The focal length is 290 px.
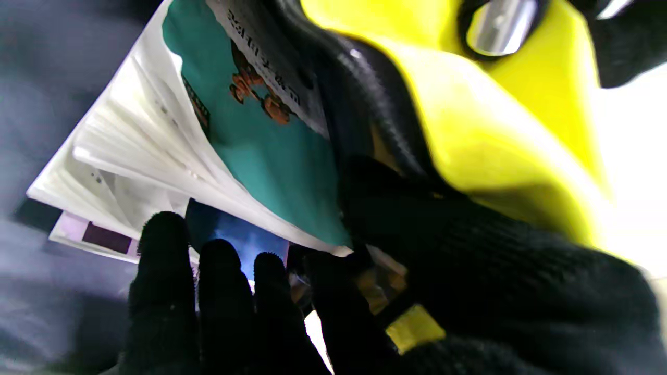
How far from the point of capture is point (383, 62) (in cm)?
6.6

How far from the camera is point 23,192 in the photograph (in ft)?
0.433

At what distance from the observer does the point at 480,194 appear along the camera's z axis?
0.220ft

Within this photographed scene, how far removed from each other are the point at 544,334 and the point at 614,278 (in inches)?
0.57

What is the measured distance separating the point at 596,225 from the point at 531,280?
21 millimetres

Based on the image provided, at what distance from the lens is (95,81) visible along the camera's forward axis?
0.158 metres

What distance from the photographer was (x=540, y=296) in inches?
1.89

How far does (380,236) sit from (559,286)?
3.6 cm

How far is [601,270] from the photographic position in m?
0.047

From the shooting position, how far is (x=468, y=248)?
0.056m

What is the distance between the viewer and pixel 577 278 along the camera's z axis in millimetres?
46

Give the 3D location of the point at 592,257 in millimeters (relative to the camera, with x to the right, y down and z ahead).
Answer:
(47, 12, 48)

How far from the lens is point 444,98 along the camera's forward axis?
64mm

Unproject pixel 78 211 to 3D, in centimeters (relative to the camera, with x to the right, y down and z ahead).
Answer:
(-11.2, 1.1, 13.0)

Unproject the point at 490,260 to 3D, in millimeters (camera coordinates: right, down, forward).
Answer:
(32, 14, 53)

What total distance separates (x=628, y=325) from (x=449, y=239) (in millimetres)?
29
